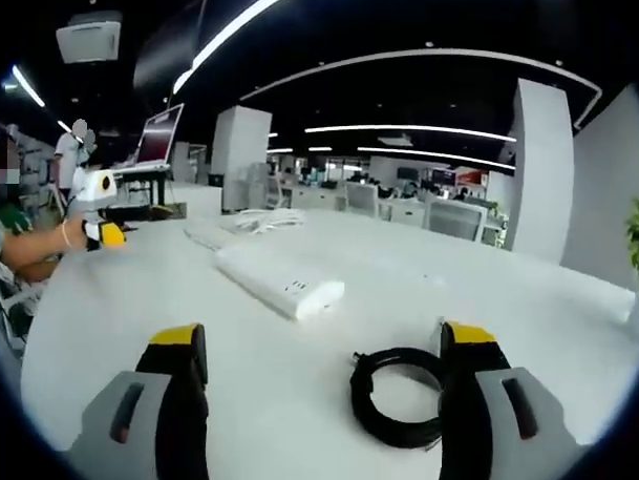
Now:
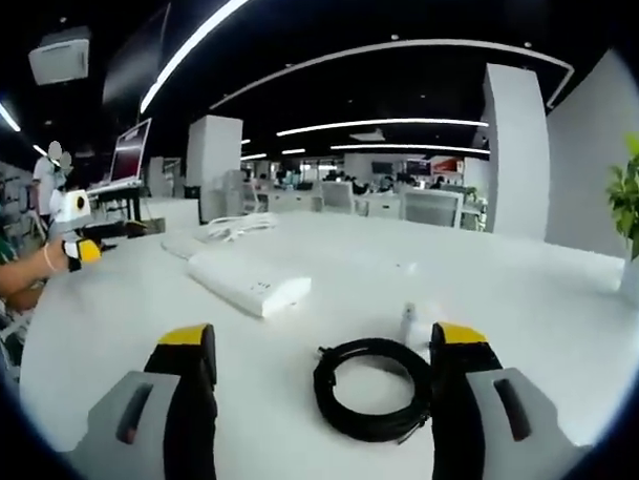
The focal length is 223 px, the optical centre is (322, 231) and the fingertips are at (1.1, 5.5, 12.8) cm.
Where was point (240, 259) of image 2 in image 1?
[270, 255]
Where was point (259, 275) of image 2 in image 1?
[292, 274]
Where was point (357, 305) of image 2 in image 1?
[388, 312]
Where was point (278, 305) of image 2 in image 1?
[313, 307]
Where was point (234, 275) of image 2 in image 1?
[265, 272]
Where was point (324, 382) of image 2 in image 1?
[361, 389]
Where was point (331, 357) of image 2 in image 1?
[366, 364]
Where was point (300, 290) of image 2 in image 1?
[333, 293]
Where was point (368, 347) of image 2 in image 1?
[401, 355]
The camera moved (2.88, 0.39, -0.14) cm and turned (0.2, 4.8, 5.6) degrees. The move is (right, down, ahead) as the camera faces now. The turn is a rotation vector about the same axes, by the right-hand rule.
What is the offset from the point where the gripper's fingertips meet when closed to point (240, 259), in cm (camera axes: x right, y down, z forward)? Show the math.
In image 1: (270, 255)
Lens distortion: too large to triangulate
Depth by eye ≈ 33.4 cm
Right of the camera ≈ -13.0 cm
Down from the camera ≈ 4.6 cm
From the fingertips = (right, down, depth) − fingertips = (-13.0, 4.6, 33.4) − (1.1, 5.5, 12.8) = (-14.1, -0.9, 20.6) cm
Between the fingers? no
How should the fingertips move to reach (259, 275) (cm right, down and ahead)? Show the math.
In image 1: (292, 274)
Lens distortion: too large to triangulate
Depth by eye ≈ 28.1 cm
Right of the camera ≈ -8.3 cm
Down from the camera ≈ 5.9 cm
From the fingertips = (right, down, depth) − fingertips = (-8.3, 5.9, 28.1) − (1.1, 5.5, 12.8) = (-9.4, 0.4, 15.3) cm
Between the fingers? no
